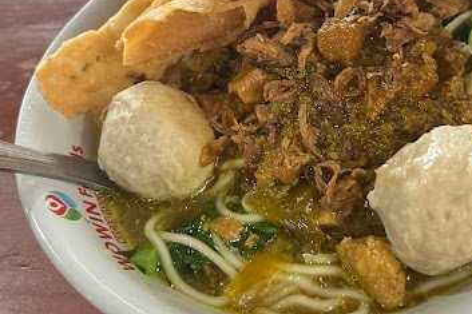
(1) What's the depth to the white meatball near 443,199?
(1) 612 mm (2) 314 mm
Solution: 2
